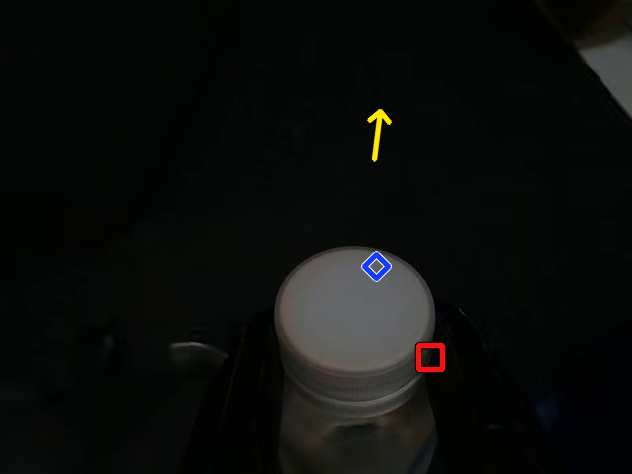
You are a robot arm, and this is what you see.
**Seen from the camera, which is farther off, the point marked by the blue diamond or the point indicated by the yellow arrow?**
point indicated by the yellow arrow

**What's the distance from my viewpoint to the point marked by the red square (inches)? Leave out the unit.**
3.1

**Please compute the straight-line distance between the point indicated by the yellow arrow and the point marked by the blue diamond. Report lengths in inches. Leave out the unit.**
23.3

